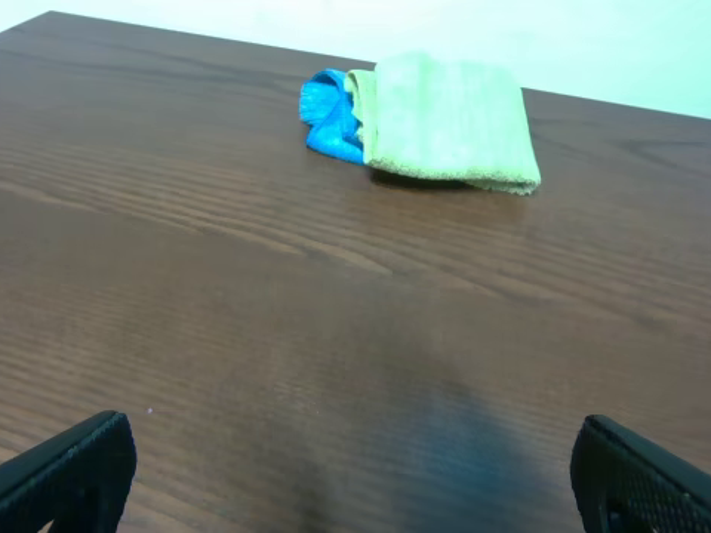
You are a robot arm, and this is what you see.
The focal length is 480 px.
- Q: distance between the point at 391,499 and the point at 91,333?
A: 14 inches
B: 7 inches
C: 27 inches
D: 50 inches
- B
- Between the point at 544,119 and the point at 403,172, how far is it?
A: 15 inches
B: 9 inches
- B
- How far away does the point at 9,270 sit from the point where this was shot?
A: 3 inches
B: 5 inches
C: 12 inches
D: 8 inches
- C
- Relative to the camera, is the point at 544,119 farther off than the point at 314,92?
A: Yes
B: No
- A
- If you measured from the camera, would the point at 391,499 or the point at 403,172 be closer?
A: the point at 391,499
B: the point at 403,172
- A
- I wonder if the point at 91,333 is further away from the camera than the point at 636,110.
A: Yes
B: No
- B
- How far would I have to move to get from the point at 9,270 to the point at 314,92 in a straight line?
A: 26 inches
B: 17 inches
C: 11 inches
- C
